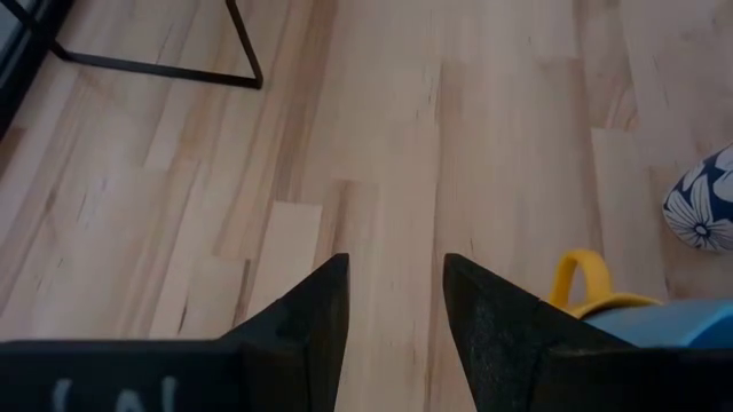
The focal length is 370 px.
### I need the distance between the fingertips and the blue-and-white patterned mug. Answer in a sentence.
The blue-and-white patterned mug is located 0.287 m from the end effector's fingertips.

